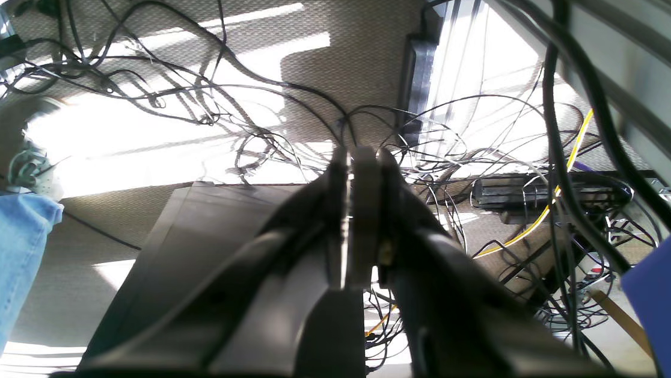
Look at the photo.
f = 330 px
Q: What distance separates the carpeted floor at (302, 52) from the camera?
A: I'd estimate 61.0cm.
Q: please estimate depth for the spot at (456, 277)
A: Approximately 6.6cm.
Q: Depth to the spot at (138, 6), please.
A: Maybe 57.6cm.
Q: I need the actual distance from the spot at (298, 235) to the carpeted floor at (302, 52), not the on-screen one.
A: I get 59.0cm.
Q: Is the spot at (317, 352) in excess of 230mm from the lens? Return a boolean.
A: true
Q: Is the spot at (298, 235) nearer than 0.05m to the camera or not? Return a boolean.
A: false
